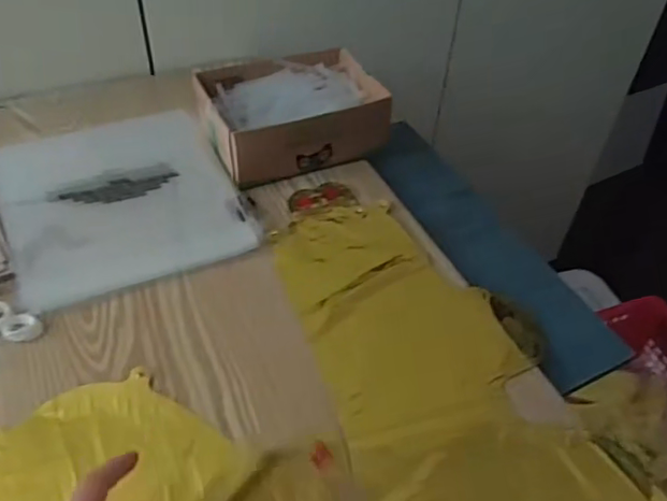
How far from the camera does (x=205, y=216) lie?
0.626 m

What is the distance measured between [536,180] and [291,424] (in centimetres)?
123.8

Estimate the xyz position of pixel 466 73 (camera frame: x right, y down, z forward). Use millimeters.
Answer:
(334, -442, 1583)

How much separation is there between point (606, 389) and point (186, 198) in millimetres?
687

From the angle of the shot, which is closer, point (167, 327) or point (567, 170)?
point (167, 327)

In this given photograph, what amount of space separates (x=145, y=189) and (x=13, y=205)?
4.78 inches

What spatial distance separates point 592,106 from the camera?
54.89 inches

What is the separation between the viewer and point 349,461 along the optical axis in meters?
0.459

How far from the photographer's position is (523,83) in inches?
58.93

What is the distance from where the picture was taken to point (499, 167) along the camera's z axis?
161.2 cm

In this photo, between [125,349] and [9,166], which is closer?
[125,349]

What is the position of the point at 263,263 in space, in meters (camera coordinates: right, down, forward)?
(-0.065, 0.013, 0.597)

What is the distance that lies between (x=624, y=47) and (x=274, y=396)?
3.764 ft

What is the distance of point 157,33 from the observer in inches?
31.83

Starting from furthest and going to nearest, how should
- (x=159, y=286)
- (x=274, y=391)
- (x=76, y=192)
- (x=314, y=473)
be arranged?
(x=76, y=192)
(x=159, y=286)
(x=274, y=391)
(x=314, y=473)

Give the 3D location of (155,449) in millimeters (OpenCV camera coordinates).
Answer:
(-129, 145, 464)

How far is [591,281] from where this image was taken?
1.125 metres

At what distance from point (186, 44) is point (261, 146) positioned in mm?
273

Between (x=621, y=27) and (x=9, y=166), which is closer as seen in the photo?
(x=9, y=166)

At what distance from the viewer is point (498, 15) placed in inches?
58.27

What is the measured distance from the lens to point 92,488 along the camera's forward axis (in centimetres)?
36.2

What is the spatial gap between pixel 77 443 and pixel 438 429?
0.267 m

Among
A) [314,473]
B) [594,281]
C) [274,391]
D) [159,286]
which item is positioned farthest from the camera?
[594,281]
